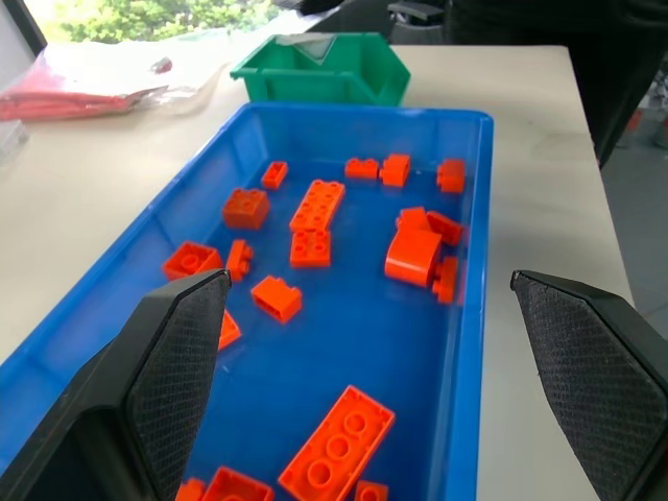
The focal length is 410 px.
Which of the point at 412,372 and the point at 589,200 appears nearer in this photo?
the point at 412,372

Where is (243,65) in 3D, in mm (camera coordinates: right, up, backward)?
(-92, 198, -420)

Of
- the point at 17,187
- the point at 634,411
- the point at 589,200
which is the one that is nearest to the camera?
the point at 634,411

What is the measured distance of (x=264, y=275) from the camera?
0.978 ft

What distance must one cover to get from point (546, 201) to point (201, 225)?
28.4 centimetres

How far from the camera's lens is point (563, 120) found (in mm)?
439

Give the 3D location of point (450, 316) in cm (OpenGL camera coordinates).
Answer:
(7.3, -3.8, -25.7)

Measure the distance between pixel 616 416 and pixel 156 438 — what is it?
2.83 inches

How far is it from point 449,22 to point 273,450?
30.03 inches

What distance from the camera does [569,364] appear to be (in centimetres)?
7.7

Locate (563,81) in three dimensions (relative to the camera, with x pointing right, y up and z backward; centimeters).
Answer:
(29.0, 22.2, -51.1)

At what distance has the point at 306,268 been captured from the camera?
29.9 centimetres

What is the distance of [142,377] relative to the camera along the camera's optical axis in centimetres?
5.9

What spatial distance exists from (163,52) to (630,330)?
722mm

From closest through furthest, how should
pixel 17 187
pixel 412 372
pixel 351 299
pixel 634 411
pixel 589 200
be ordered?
pixel 634 411
pixel 412 372
pixel 351 299
pixel 589 200
pixel 17 187

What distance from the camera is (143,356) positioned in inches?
2.43

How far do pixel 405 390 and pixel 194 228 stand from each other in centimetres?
19.7

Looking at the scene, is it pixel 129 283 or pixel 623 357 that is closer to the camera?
pixel 623 357

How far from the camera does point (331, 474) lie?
0.188 metres

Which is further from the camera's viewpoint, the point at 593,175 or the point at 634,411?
the point at 593,175

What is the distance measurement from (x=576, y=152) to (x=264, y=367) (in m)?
0.356

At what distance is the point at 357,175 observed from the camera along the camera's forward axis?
37.1 cm

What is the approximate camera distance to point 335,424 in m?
0.206
